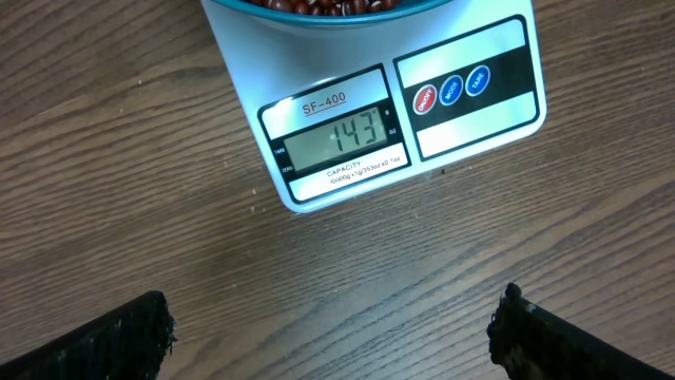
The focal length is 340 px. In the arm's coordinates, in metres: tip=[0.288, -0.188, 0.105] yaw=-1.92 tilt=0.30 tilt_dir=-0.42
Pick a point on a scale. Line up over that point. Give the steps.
Scale: pixel (469, 121)
Spot straight below the gripper: (333, 216)
Gap right in the picture ≈ 0.072 m
Gap up in the picture ≈ 0.056 m
Picture right, in the arm's axes = (cos(yaw), sin(yaw)) = (cos(-1.92), sin(-1.92)) = (-0.342, -0.940)
Picture up, in the arm's axes = (-sin(yaw), cos(yaw)) = (0.940, -0.342)
Move = gap right * picture right + gap up * picture up = 0.072 * (-0.342, -0.940) + 0.056 * (0.940, -0.342) = (0.028, -0.087) m
New position = tip + move = (0.288, -0.188) + (0.028, -0.087) = (0.316, -0.275) m
Length of the move = sqrt(0.028^2 + (-0.087)^2) = 0.091 m
Lined up to begin with (within 0.02 m)? 0.091 >= 0.02, so no
